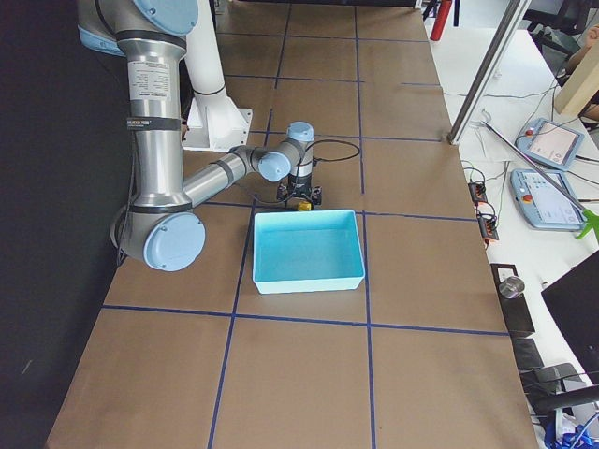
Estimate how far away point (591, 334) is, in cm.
85.0
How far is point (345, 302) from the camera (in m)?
1.046
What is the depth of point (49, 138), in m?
0.876
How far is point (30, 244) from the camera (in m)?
0.854
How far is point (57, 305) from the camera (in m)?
0.988
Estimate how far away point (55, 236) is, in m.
0.944
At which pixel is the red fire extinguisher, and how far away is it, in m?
(436, 33), 2.094 m
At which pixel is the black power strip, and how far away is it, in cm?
(487, 224), 128.7 cm
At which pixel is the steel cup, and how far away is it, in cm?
(511, 287), 108.6 cm
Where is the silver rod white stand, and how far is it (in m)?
(590, 220), 1.251 m
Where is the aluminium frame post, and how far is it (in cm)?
(514, 14), 101.5 cm
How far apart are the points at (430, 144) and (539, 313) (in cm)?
73.7
